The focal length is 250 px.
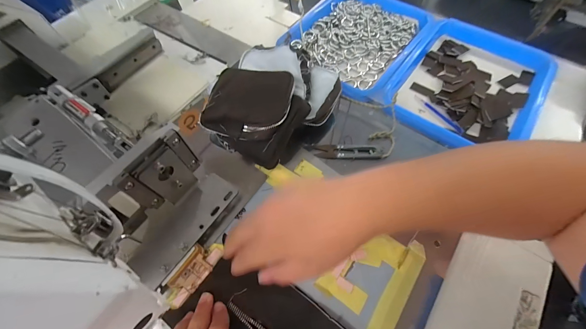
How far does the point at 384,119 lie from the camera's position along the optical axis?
16.05 inches

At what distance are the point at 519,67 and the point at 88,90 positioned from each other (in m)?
0.744

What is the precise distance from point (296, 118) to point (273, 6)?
0.389 m

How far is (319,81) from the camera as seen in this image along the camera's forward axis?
392mm

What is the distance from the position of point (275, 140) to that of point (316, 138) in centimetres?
11.0

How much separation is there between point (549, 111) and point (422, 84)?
239mm

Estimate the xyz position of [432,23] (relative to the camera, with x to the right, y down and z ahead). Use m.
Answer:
(0.280, -0.282, 0.503)

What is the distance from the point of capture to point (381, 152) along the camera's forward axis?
1.233 ft

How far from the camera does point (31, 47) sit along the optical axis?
42.5 centimetres

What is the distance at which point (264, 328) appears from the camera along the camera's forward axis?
27.6 cm

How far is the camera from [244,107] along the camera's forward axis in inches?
14.31

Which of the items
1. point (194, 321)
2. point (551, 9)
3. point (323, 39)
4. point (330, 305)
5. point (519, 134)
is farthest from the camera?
point (551, 9)

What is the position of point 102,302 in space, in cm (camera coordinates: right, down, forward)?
(-9.6, 6.9, 12.6)

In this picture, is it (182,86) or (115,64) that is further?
(182,86)

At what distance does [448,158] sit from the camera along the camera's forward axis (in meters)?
0.274

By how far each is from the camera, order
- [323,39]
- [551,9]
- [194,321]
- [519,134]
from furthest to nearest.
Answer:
[551,9] → [323,39] → [519,134] → [194,321]

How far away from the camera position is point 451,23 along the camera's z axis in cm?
50.3

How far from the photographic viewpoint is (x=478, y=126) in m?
0.415

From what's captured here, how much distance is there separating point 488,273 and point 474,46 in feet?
1.438

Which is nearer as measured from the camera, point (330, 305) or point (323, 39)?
point (330, 305)

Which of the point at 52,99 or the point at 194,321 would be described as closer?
the point at 194,321

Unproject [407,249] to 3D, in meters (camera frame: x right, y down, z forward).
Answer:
(0.143, 0.107, 0.314)

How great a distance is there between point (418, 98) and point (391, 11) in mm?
235
